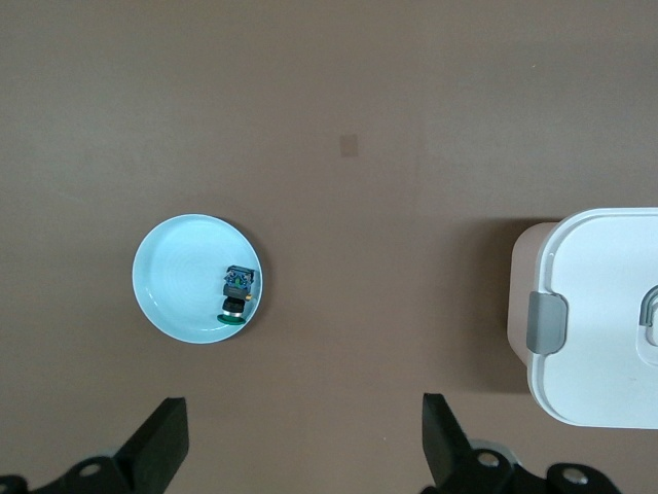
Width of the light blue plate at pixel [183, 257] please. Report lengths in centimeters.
18.4 cm.
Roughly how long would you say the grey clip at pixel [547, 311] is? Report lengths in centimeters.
6.2 cm.
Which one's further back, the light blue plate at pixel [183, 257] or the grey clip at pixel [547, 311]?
The light blue plate.
